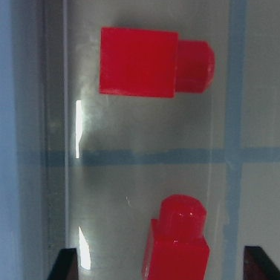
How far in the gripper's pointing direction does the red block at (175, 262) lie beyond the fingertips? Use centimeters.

3.4 cm

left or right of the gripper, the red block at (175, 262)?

right

